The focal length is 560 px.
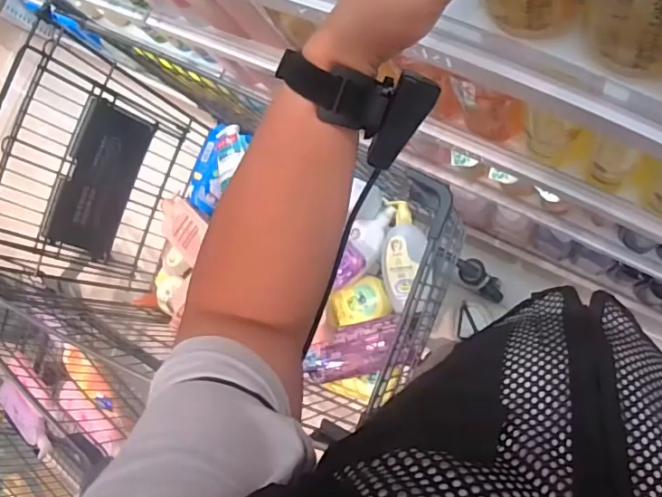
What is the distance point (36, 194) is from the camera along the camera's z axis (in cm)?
85.7

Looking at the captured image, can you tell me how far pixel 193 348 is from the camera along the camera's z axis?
1.036 feet

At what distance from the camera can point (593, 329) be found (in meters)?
0.368

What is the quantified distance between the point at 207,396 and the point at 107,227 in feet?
2.540

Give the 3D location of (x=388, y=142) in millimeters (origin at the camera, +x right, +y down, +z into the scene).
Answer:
(39, -73, 379)

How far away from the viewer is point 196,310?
1.196 feet

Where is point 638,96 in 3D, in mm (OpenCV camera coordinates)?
(219, -111, 346)

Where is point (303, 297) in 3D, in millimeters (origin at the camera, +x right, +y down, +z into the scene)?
(-19, 33, 371)

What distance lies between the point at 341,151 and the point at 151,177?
767 mm

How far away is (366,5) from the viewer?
0.310m

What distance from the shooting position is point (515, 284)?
49.92 inches

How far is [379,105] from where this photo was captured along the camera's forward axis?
1.191 feet

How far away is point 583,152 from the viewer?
1.879 feet

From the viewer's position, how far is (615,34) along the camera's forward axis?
1.084 ft
